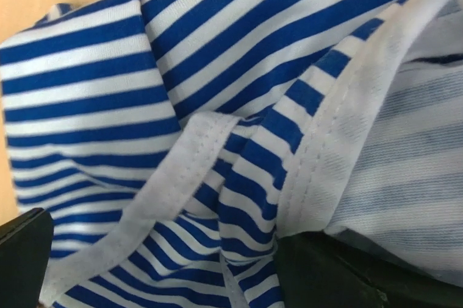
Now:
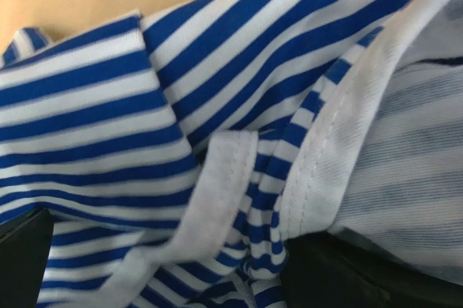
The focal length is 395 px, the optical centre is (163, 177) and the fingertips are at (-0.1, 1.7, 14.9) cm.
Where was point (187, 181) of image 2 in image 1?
[164, 144]
